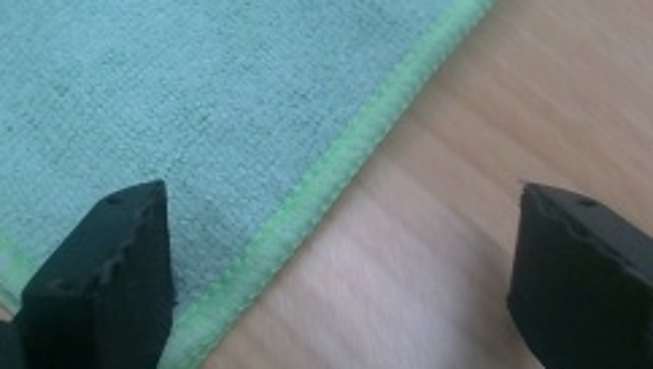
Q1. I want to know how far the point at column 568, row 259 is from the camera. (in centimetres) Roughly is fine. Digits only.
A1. 8

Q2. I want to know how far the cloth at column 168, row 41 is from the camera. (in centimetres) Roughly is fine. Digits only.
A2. 11

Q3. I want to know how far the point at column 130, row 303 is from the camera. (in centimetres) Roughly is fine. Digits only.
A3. 7

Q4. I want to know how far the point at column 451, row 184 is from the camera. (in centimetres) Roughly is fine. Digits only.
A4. 12

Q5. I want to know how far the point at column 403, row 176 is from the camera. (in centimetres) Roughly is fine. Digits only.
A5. 12

